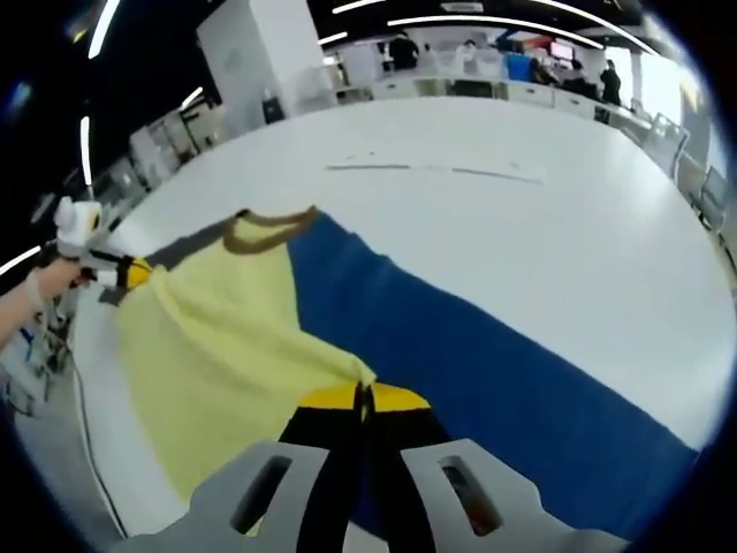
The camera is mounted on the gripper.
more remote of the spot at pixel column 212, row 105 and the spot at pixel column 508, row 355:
The spot at pixel column 212, row 105.
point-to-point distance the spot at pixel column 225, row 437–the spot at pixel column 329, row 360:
87mm.
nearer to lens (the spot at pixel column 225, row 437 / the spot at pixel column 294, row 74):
The spot at pixel column 225, row 437.
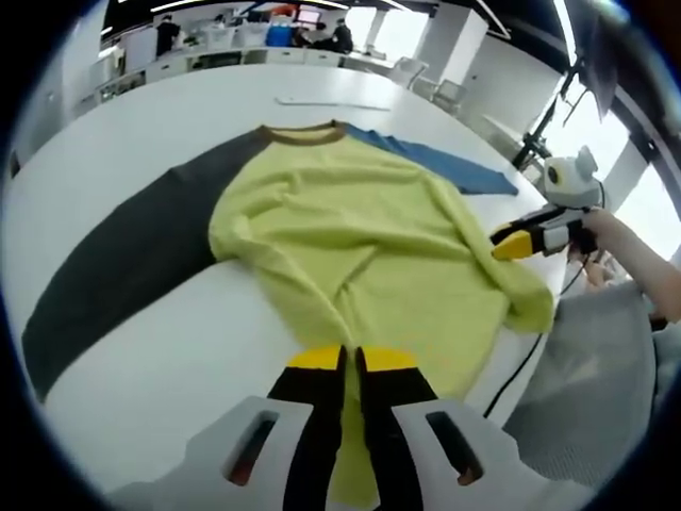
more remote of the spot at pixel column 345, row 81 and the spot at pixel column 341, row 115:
The spot at pixel column 345, row 81.
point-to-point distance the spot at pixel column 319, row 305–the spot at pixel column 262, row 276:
48mm.
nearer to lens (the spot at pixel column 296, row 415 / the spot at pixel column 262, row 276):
The spot at pixel column 296, row 415.
